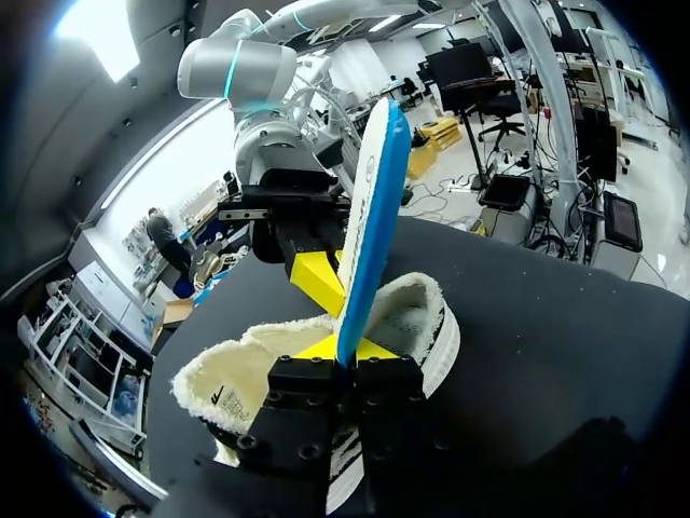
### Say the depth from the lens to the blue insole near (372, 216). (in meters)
approximately 0.067 meters

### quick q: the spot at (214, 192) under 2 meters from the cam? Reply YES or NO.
NO

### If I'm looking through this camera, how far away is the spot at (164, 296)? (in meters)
approximately 2.497 meters

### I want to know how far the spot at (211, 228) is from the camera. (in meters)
approximately 3.587 meters

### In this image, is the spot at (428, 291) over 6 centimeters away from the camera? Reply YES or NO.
YES

